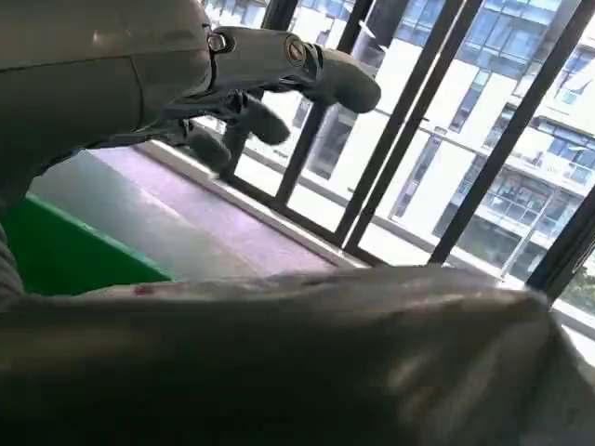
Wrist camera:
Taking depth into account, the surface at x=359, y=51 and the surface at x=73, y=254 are 116.0 inches apart.
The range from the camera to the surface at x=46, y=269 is 18.2 inches.
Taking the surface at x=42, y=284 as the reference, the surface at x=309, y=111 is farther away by 107.1 inches.
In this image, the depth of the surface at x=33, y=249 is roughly 18.1 inches.
